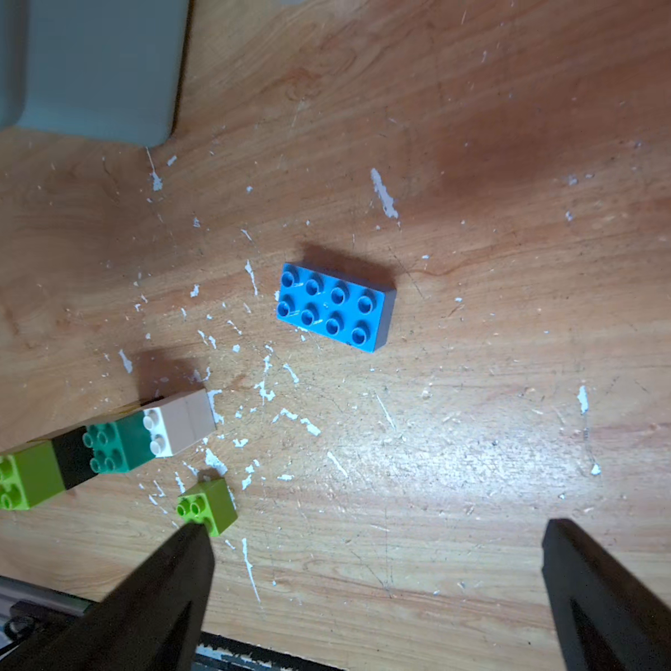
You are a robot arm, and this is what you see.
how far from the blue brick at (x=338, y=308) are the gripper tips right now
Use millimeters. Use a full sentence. The blue brick at (x=338, y=308) lies roughly 127 millimeters from the fingertips.
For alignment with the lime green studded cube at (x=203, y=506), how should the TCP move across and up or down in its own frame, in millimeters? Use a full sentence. To center the lime green studded cube at (x=203, y=506) on the tool axis, the gripper moves 127 millimeters left and 143 millimeters down.
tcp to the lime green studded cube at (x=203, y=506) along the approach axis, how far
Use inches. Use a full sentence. Measured along the approach axis, the fingertips are short of the lime green studded cube at (x=203, y=506) by 5.0 inches.
